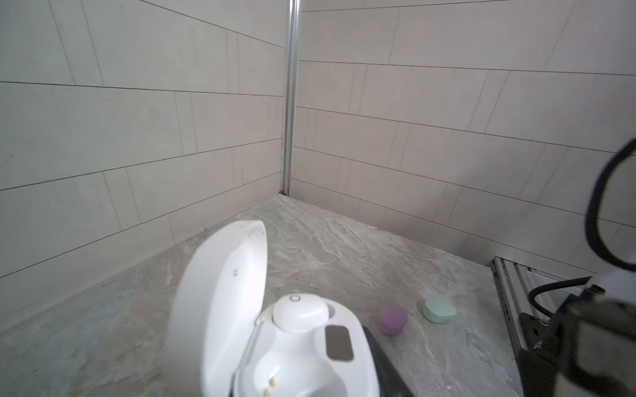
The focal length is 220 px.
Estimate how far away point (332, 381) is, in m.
0.061
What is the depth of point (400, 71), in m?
0.610
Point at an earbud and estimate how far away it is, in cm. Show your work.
Location: (301, 310)
Endpoints: (273, 313), (328, 313)
Size in the image = 328 - 273 = 55 px
Physical size ≈ 2.1 cm
Distance from the camera = focal length · physical size / size in the image = 220 · 2.1 / 55 = 8.4 cm
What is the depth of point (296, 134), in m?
0.839
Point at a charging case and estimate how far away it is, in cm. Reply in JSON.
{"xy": [292, 350], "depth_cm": 7.0}
